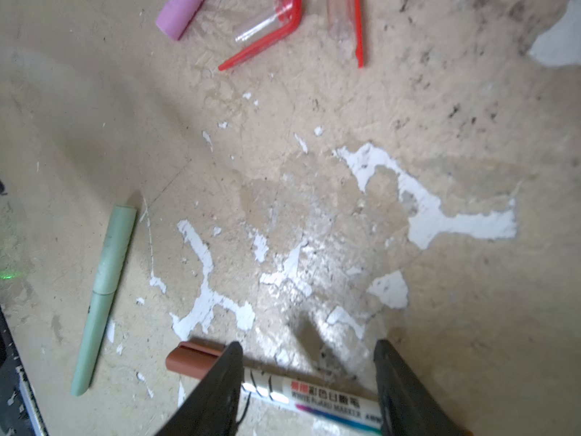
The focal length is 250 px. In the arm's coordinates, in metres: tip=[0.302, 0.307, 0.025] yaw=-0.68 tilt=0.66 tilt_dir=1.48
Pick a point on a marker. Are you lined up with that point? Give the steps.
Marker: at (317, 395)
Spot straight below the gripper: (320, 342)
Error right in the image: about -0.001 m
Error up in the image: about -0.020 m
Image right, in the arm's axes = (cos(yaw), sin(yaw)) = (cos(-0.68), sin(-0.68)) = (0.778, -0.629)
Image up, in the arm's axes = (-sin(yaw), cos(yaw)) = (0.629, 0.778)
Move = error right * image right + error up * image up = -0.001 * (0.778, -0.629) + (-0.020) * (0.629, 0.778) = (-0.013, -0.015) m
New position = tip + move = (0.302, 0.307) + (-0.013, -0.015) = (0.289, 0.292) m
Length of the move = sqrt((-0.013)^2 + (-0.015)^2) = 0.01985 m
Lined up (within 0.02 m)? 0.01985 < 0.02, so yes
